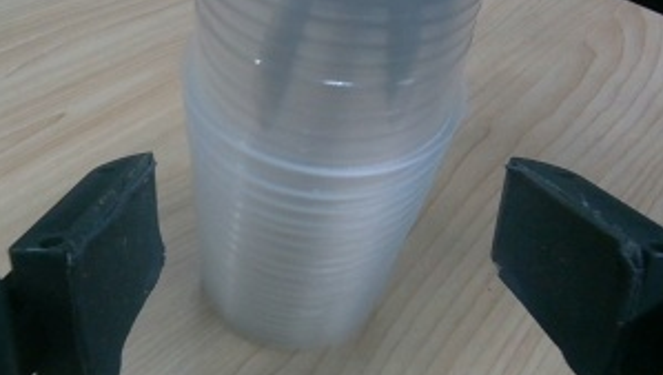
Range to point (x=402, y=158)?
10.7 cm
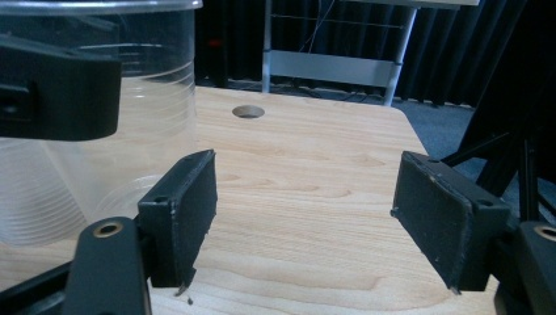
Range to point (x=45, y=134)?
7.3 cm
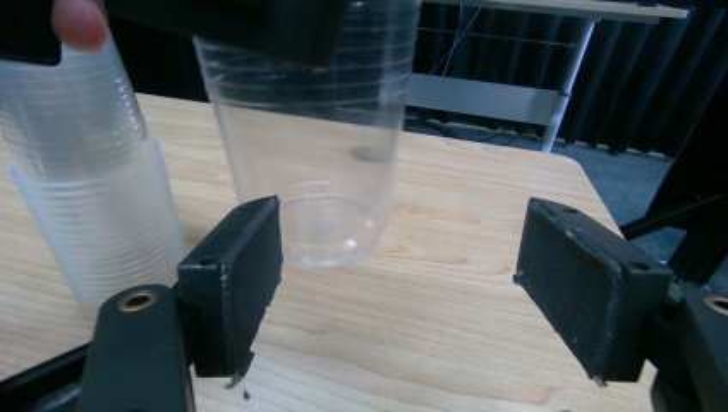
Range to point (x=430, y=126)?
217.6 cm
